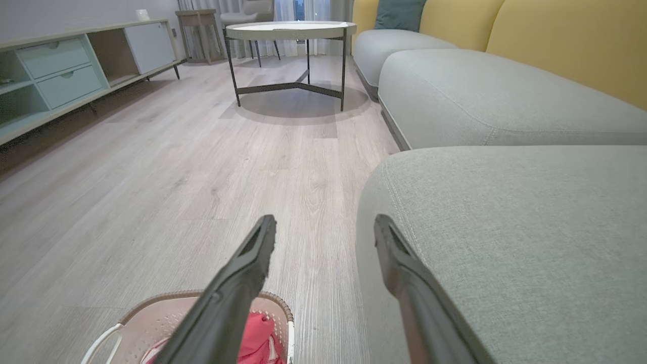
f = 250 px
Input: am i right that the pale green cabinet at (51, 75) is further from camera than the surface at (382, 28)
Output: no
